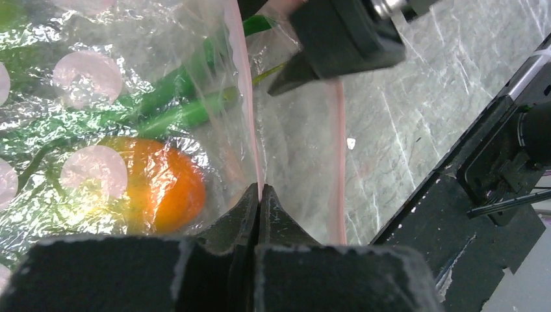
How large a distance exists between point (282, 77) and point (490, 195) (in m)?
0.238

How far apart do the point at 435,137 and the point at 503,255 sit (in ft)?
0.431

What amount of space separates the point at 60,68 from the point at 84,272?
0.715ft

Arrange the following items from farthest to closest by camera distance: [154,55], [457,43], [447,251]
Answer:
[457,43] > [447,251] > [154,55]

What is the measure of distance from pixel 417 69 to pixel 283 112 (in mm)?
144

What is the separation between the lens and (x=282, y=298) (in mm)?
30

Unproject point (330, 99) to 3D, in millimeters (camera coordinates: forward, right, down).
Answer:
(237, 47, -49)

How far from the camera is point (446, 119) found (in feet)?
0.885

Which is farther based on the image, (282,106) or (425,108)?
(425,108)

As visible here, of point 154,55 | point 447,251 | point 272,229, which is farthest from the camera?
point 447,251

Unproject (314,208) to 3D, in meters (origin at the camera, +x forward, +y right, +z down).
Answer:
(0.224, 0.032, 0.041)

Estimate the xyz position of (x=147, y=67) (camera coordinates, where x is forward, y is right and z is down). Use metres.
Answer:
(0.203, -0.093, -0.065)

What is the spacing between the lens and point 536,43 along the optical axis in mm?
317

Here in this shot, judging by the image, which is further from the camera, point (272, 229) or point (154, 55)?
point (154, 55)

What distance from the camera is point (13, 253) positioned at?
167mm

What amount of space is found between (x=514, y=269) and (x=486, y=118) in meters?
0.149

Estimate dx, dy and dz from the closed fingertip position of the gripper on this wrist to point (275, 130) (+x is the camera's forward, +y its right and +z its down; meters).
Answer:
(0.072, 0.006, -0.039)

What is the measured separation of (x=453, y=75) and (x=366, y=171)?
0.142 m

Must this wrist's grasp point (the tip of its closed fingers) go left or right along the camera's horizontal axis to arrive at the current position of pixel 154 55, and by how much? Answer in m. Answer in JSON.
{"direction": "left", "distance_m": 0.082}

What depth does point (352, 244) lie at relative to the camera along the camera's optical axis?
0.230m

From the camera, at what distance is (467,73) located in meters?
0.283

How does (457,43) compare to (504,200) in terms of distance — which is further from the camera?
(457,43)

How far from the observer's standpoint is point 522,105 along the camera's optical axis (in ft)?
0.929

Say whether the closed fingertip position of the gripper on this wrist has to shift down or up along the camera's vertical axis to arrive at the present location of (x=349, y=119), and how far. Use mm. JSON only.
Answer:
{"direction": "up", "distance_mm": 50}

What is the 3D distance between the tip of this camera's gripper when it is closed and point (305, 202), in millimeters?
81

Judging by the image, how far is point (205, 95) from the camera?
0.211 m

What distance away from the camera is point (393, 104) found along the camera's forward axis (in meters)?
0.255
